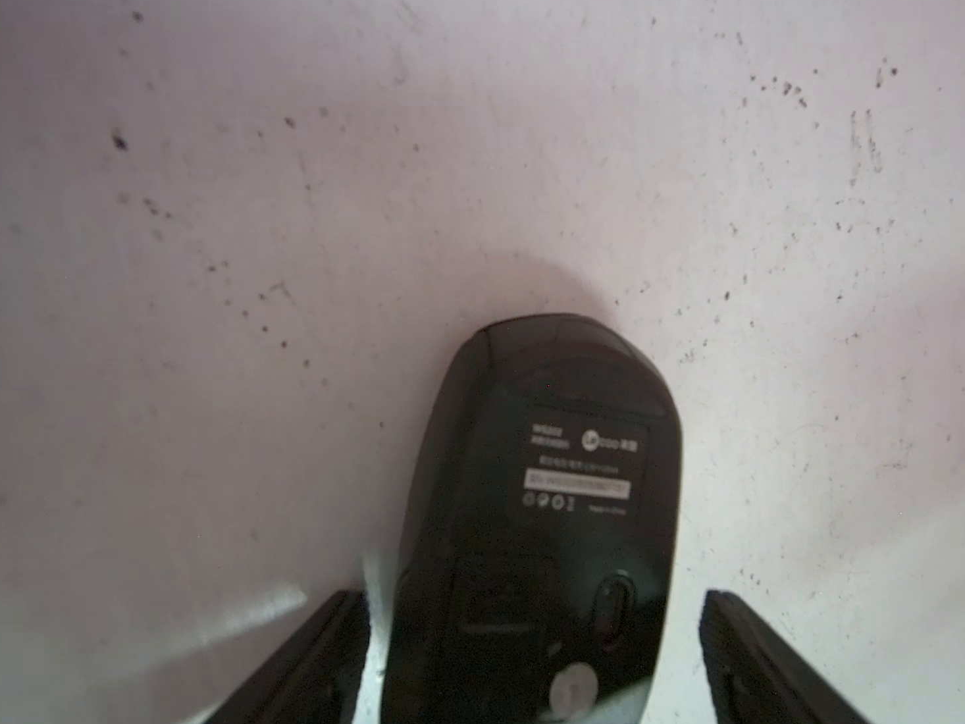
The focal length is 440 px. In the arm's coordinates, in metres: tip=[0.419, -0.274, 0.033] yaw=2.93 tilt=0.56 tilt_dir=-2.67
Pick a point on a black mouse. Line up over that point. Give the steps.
Black mouse: pixel (539, 500)
Where the gripper would land: (530, 617)
Offset right in the image ~ -0.003 m
Offset up in the image ~ 0.029 m
Image right, in the arm's axes = (cos(yaw), sin(yaw)) = (cos(2.93), sin(2.93)) = (-0.978, 0.210)
Image up, in the arm's axes = (-sin(yaw), cos(yaw)) = (-0.210, -0.978)
Move = offset right * image right + offset up * image up = -0.003 * (-0.978, 0.210) + 0.029 * (-0.210, -0.978) = (-0.003, -0.029) m
New position = tip + move = (0.419, -0.274) + (-0.003, -0.029) = (0.416, -0.303) m
Distance to move = sqrt((-0.003)**2 + (-0.029)**2) = 0.029 m
Already lined up (within 0.02 m)? 0.029 >= 0.02, so no
